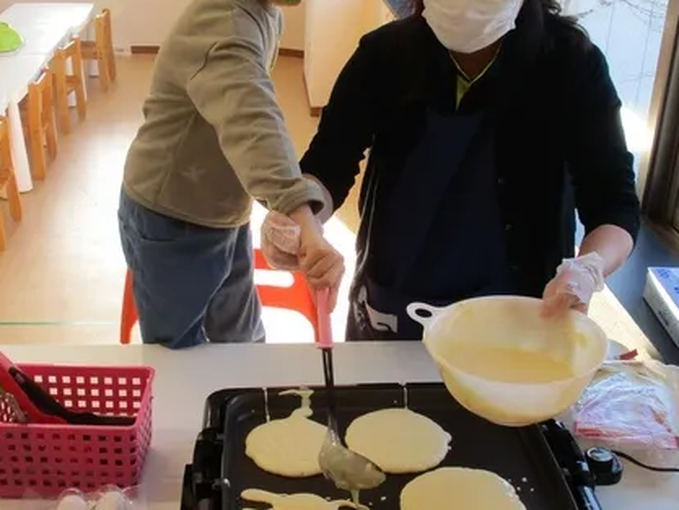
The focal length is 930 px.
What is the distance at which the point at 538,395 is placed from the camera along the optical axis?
1035 mm

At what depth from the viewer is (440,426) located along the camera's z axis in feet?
3.99

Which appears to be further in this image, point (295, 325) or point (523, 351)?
point (295, 325)

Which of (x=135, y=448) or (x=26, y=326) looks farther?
(x=26, y=326)

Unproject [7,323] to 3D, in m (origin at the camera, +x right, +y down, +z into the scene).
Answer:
(-1.09, 0.22, 2.98)

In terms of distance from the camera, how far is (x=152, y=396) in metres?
1.26

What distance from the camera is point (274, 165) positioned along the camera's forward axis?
3.98 feet

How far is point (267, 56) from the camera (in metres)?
1.36

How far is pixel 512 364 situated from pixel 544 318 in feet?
0.24

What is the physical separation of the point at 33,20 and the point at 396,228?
3839mm

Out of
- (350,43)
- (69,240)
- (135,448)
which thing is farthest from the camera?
(350,43)

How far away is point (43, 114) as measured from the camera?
4.32m

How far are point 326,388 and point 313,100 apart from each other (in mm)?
3999

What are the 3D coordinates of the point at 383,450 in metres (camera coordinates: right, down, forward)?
(0.05, 0.24, 1.15)

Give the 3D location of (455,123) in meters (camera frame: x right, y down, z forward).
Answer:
(0.17, -0.20, 1.40)

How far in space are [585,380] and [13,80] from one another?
3136mm

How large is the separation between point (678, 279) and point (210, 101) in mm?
894

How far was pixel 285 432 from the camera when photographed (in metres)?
1.17

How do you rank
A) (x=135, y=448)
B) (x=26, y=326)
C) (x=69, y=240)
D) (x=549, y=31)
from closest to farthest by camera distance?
1. (x=135, y=448)
2. (x=549, y=31)
3. (x=26, y=326)
4. (x=69, y=240)

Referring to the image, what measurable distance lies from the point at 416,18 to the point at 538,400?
2.16 ft

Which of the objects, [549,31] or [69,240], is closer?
[549,31]

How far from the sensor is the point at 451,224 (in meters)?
1.44

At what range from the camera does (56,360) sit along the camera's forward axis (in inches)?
54.2
